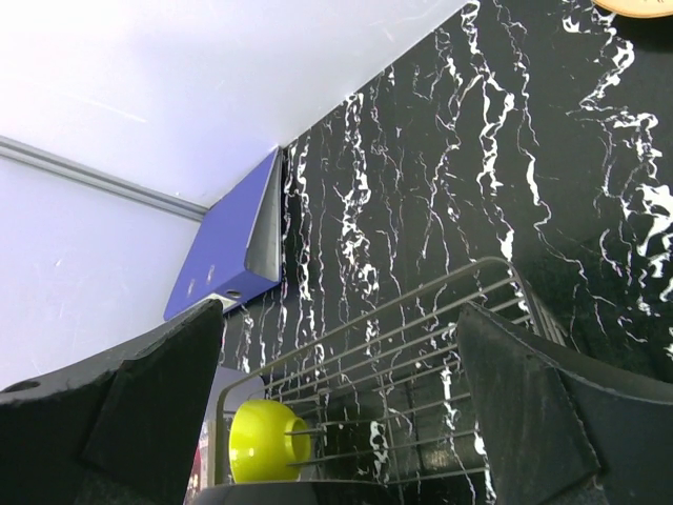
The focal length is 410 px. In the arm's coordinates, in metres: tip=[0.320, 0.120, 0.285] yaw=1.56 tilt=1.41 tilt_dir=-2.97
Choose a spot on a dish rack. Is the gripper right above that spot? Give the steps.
Dish rack: at (376, 388)
Going straight down, the gripper lands at: (603, 386)
Gap right in the picture ≈ -0.231 m
Gap up in the picture ≈ 0.027 m
Picture right, in the arm's axes = (cos(yaw), sin(yaw)) = (cos(1.56), sin(1.56)) = (0.011, 1.000)
Picture up, in the arm's axes = (-sin(yaw), cos(yaw)) = (-1.000, 0.011)
Move = gap right × picture right + gap up × picture up = -0.231 × (0.011, 1.000) + 0.027 × (-1.000, 0.011) = (-0.030, -0.231) m
Goal = tip + move = (0.320, 0.120) + (-0.030, -0.231) = (0.290, -0.111) m
Length of the move = √((-0.030)² + (-0.231)²) = 0.233 m
Lined up (within 0.02 m)? 0.233 ≥ 0.02, so no
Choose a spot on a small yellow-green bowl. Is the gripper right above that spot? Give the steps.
Small yellow-green bowl: at (263, 452)
Going straight down, the gripper lands at: (603, 386)
Gap right in the picture ≈ -0.309 m
Gap up in the picture ≈ -0.041 m
Picture right, in the arm's axes = (cos(yaw), sin(yaw)) = (cos(1.56), sin(1.56)) = (0.011, 1.000)
Picture up, in the arm's axes = (-sin(yaw), cos(yaw)) = (-1.000, 0.011)
Move = gap right × picture right + gap up × picture up = -0.309 × (0.011, 1.000) + (-0.041) × (-1.000, 0.011) = (0.038, -0.309) m
Goal = tip + move = (0.320, 0.120) + (0.038, -0.309) = (0.358, -0.189) m
Length of the move = √(0.038² + (-0.309)²) = 0.311 m
Lined up (within 0.02 m)? 0.311 ≥ 0.02, so no
